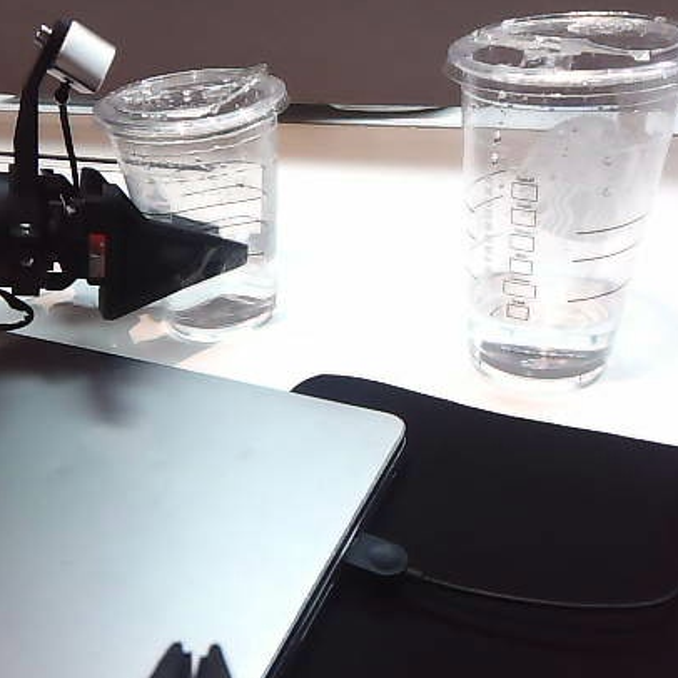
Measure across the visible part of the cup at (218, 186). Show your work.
Actual span ≈ 13.8 cm
Endpoints: (180, 72), (264, 321)
Span in the image = √((264 - 180)² + (321 - 72)²) = 263 px
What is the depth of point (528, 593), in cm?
25.1
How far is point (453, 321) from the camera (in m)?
0.42
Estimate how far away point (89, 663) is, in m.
0.23
